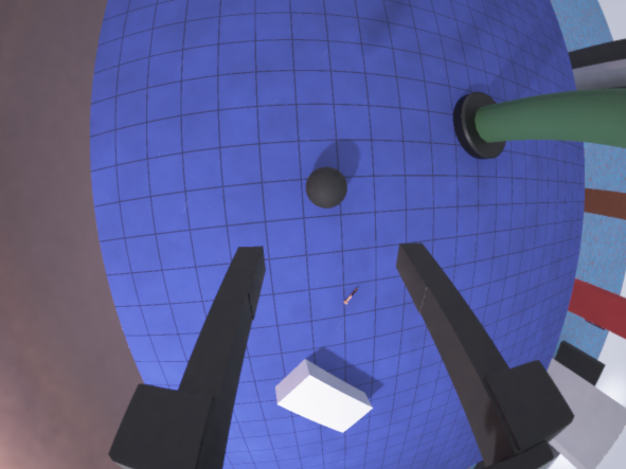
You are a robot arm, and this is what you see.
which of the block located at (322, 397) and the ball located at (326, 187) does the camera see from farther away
It's the block.
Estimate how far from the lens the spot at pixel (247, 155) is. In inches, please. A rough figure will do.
10 inches or so.
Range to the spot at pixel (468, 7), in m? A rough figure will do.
About 0.26 meters from the camera.
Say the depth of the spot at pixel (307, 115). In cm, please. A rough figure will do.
The depth is 26 centimeters.
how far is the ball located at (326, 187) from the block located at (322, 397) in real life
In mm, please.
About 241 millimeters, straight-line.
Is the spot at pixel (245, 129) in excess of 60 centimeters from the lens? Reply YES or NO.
NO
